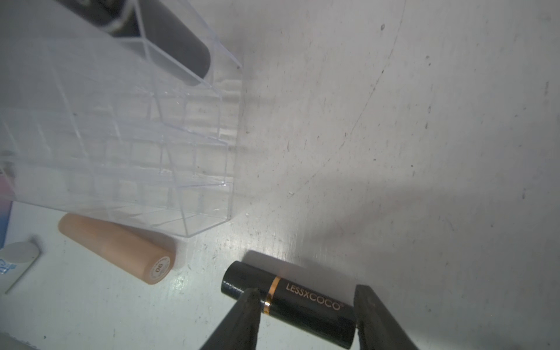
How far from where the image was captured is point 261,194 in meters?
0.13

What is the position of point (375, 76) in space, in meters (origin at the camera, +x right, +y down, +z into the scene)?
(0.046, -0.058, 0.112)

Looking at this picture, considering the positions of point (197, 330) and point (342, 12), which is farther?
point (197, 330)

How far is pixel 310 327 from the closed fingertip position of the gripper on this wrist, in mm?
26

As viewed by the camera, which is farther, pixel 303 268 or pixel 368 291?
pixel 303 268

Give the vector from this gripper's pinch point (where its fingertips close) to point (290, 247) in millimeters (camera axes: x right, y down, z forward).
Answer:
(-4, -13, 29)

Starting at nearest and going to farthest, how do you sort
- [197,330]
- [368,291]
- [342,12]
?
[368,291]
[342,12]
[197,330]

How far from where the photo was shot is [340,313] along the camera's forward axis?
4.18 inches

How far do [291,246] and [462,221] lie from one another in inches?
3.82

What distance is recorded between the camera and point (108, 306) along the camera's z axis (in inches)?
6.06

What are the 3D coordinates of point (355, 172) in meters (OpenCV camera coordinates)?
(0.036, -0.006, 0.116)

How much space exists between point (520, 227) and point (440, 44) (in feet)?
0.33

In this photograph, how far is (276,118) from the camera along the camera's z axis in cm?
12.3

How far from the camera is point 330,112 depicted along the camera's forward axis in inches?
4.62

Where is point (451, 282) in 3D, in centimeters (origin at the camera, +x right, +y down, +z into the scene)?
(8.7, 5.1, 10.9)

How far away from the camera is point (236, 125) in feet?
0.42

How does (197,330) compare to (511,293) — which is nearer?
(511,293)

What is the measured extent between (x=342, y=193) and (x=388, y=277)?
0.05m

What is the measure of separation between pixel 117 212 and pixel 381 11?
21.8 cm

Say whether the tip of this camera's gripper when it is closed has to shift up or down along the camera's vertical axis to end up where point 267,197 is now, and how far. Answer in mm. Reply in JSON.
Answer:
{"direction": "up", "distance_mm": 42}

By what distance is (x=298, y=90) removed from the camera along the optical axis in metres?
0.12

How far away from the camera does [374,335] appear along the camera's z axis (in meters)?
0.07

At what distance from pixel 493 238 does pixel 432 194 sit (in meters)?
0.04

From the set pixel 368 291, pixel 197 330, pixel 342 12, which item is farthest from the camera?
pixel 197 330

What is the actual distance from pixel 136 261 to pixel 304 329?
4.36 inches

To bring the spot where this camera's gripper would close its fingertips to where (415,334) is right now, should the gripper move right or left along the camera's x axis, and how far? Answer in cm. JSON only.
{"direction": "right", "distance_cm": 6.8}

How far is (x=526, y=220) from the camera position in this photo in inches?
4.00
